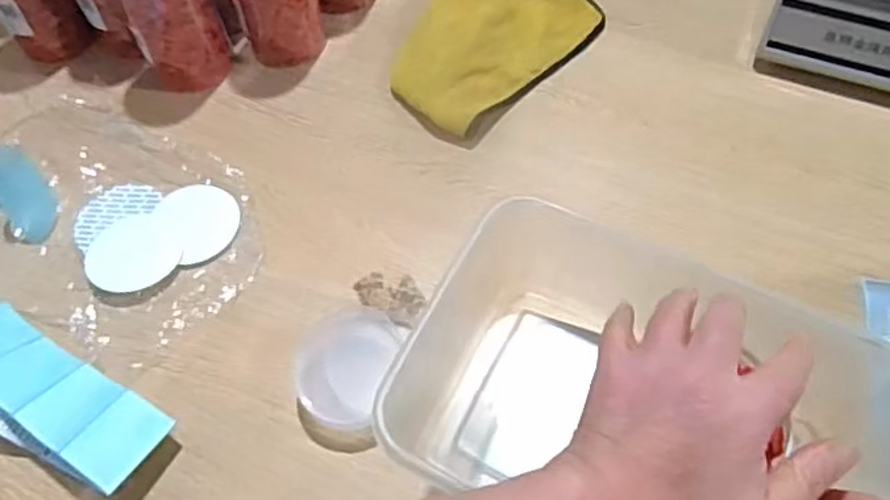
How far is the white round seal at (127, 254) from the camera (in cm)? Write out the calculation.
Opposite edges: (84, 253), (182, 253)
Physical size ≈ 8.7 cm
Size in pixels = 182 − 84 = 98 px
Focal length ≈ 740 px
Depth = focal length × physical size / size in pixels = 740 × 8.7 / 98 = 65.7 cm
